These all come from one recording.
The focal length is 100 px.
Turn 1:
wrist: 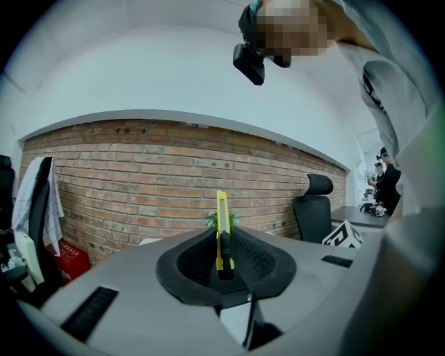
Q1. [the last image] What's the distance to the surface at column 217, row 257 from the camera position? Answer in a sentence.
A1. Its depth is about 10.0 cm.

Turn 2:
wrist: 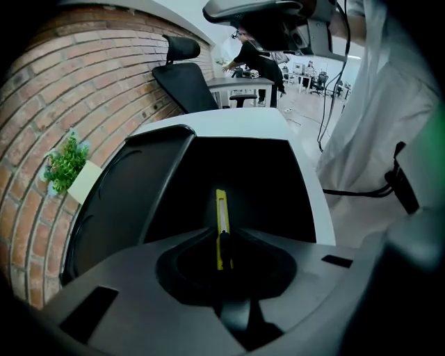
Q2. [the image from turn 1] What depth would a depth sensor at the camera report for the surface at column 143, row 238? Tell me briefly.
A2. Approximately 47.1 cm.

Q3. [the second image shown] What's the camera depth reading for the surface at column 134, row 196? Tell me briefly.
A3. Roughly 8.5 cm from the viewpoint.

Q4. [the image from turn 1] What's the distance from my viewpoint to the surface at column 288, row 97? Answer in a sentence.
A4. Its depth is about 75.3 cm.

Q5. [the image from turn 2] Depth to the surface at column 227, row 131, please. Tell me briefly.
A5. Roughly 26.6 cm from the viewpoint.

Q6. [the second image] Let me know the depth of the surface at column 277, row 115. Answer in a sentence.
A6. It's about 29.4 cm away.

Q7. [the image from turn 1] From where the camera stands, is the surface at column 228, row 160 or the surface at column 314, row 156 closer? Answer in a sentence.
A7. I'd say the surface at column 228, row 160.

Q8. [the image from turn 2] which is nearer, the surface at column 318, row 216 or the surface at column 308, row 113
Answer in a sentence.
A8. The surface at column 318, row 216 is nearer.

